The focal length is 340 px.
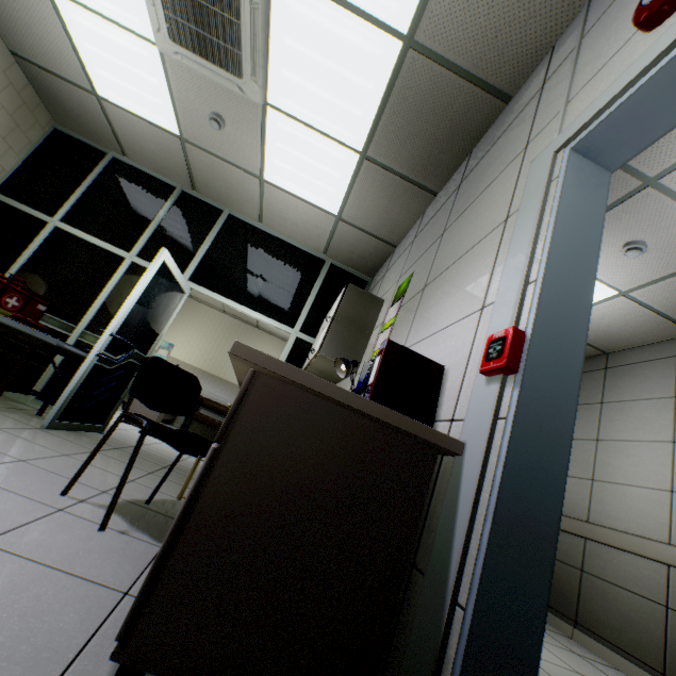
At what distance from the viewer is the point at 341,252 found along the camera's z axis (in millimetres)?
4795

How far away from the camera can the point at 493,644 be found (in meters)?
0.80

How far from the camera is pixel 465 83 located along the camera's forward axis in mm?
2359

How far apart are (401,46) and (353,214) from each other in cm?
177

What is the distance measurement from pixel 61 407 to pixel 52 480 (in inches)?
54.3

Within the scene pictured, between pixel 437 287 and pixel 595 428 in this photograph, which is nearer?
pixel 437 287

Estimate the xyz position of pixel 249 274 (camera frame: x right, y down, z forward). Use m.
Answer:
(-1.23, -0.88, 4.71)

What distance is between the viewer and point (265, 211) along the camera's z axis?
4.58 m

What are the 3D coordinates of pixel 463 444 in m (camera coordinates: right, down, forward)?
(0.40, 0.34, 1.09)

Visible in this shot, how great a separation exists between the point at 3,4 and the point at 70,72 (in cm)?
61

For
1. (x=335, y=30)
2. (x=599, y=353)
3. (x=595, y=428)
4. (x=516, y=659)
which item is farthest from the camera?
(x=599, y=353)

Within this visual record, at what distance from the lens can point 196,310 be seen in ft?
31.7

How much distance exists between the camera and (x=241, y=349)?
1.00m

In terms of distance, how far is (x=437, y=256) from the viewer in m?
2.39

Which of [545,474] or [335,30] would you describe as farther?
[335,30]

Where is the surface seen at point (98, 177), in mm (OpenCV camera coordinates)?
(-3221, -2159, 4563)

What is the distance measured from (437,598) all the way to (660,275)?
3.75 meters

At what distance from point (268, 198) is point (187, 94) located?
4.29 feet

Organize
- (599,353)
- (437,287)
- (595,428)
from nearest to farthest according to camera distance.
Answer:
(437,287) → (595,428) → (599,353)

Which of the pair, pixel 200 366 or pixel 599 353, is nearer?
pixel 599 353

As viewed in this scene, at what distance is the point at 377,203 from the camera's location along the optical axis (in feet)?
12.1

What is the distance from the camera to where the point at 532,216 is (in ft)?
4.32

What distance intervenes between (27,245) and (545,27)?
5480 millimetres
